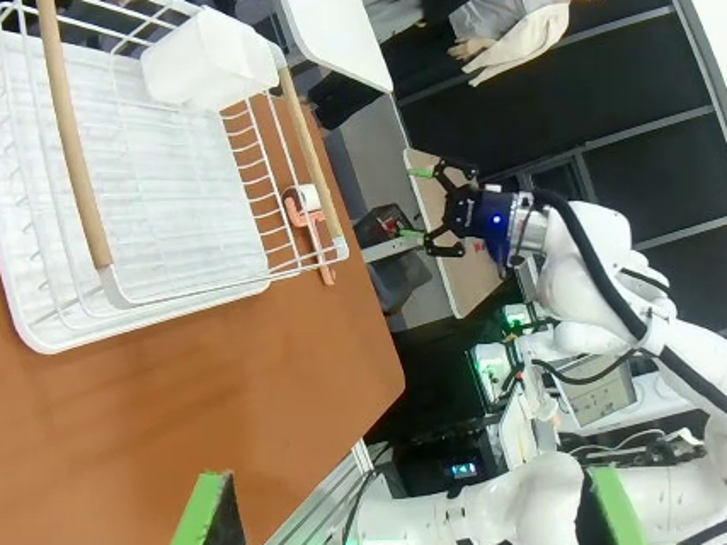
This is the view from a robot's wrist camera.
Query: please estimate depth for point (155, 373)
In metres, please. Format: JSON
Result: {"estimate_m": 0.593}
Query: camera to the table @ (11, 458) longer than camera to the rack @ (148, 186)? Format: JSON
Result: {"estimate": false}
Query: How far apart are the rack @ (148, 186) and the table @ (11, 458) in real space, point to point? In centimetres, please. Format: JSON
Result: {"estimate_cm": 35.7}
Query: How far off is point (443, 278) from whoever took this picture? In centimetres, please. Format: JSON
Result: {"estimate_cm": 195.5}
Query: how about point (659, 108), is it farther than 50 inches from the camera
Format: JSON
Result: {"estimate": true}
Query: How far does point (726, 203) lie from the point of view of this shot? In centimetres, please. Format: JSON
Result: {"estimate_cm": 330.5}
